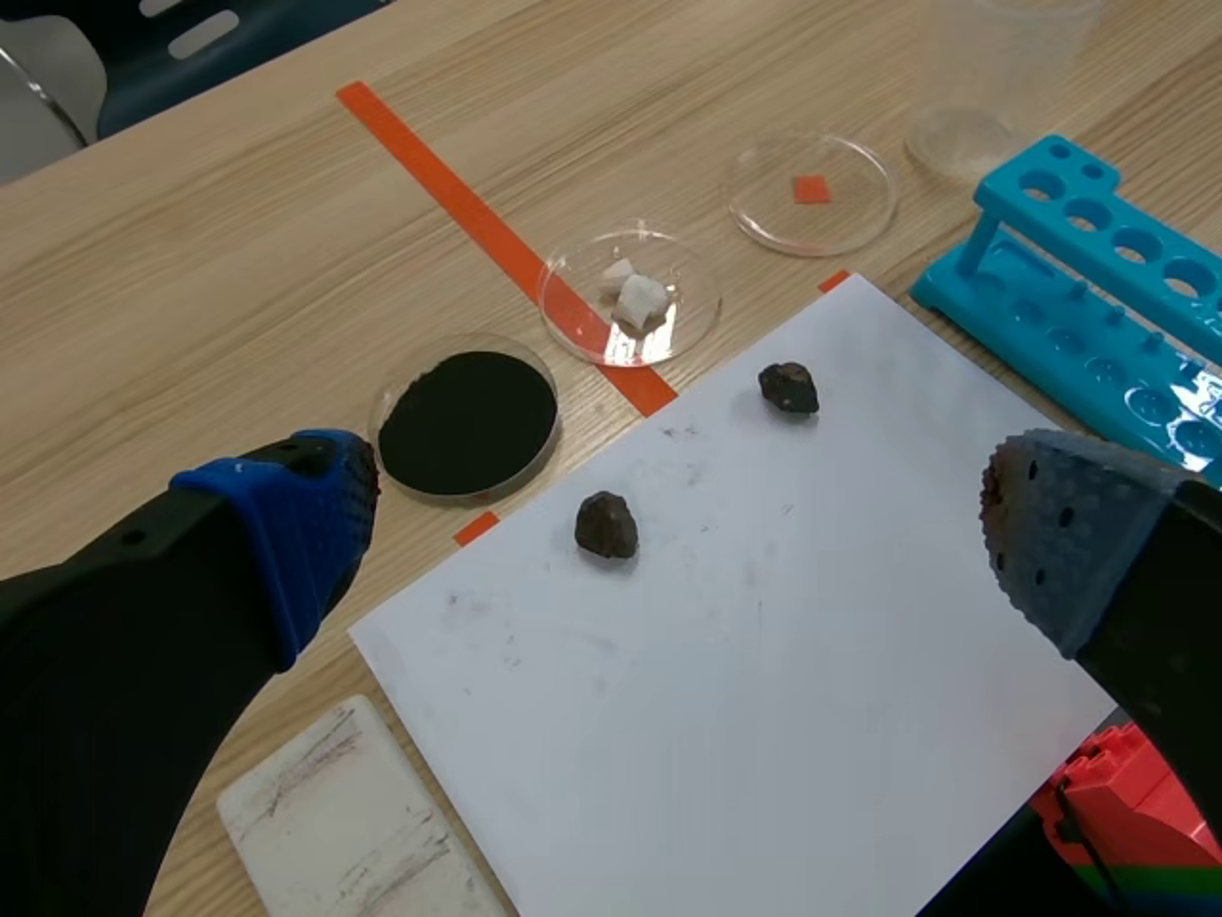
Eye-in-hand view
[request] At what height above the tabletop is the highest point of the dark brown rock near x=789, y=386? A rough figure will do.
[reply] 2cm
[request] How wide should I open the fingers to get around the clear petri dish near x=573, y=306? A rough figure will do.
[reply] 9cm
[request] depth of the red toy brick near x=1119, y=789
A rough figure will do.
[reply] 23cm
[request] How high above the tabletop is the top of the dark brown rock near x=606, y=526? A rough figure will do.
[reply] 2cm
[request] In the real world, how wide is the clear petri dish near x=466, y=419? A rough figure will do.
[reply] 9cm
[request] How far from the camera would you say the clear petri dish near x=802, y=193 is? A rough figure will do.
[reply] 42cm
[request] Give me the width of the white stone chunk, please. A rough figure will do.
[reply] 2cm
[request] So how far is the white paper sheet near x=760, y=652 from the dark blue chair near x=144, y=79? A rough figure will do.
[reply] 115cm
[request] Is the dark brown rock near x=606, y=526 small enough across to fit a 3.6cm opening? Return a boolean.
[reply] true
